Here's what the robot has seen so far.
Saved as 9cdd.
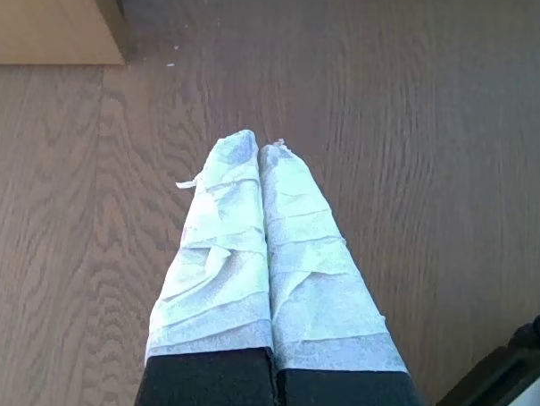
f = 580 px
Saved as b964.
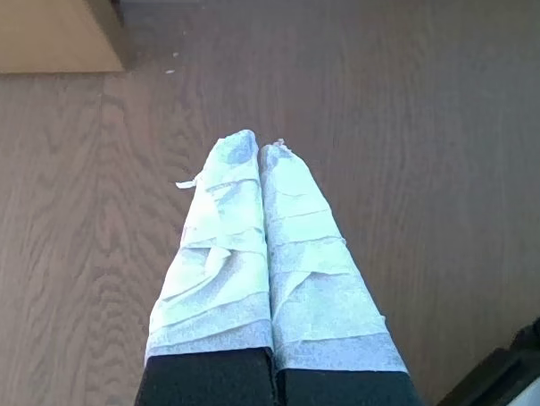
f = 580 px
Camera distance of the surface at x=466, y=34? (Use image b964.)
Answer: 28.7 in
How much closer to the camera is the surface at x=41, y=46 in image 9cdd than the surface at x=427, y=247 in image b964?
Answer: 4.3 in
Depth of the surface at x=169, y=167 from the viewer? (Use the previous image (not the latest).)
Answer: 26.3 in
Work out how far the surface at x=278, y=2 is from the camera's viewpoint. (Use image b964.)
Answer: 28.0 in
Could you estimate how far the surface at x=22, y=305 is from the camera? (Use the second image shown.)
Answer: 25.1 in
